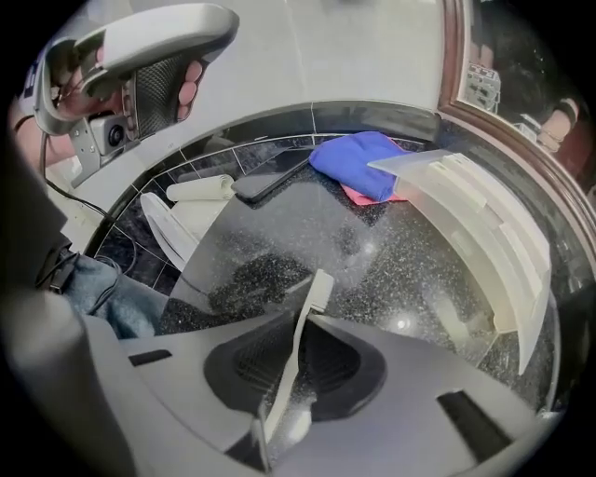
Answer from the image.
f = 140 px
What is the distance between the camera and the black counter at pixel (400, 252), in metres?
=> 0.120 m
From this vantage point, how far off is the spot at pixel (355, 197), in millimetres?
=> 160 mm
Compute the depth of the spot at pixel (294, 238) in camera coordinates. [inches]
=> 6.0 in
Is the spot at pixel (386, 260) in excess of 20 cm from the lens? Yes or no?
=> no
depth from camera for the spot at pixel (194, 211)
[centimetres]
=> 43.6 cm
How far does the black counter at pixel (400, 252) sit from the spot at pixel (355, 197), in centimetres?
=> 8.1 cm
